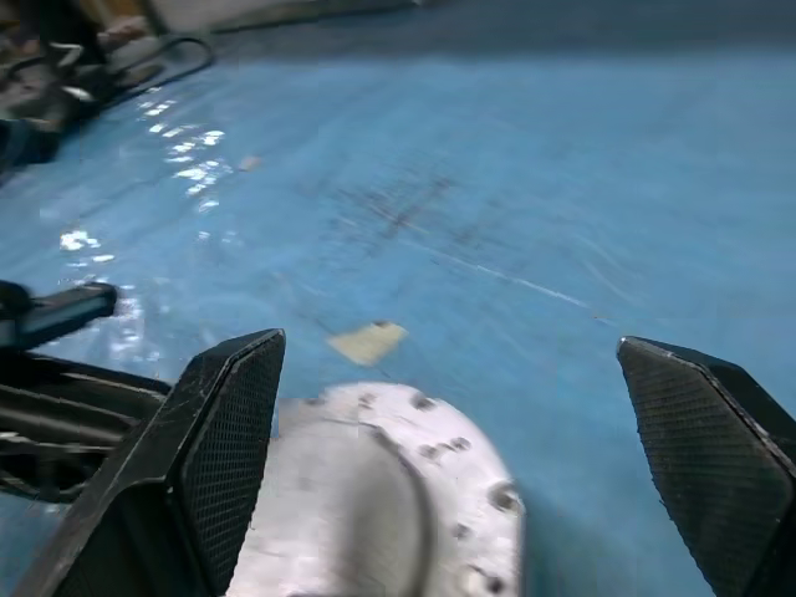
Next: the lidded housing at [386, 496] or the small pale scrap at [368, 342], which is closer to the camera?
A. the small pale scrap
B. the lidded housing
B.
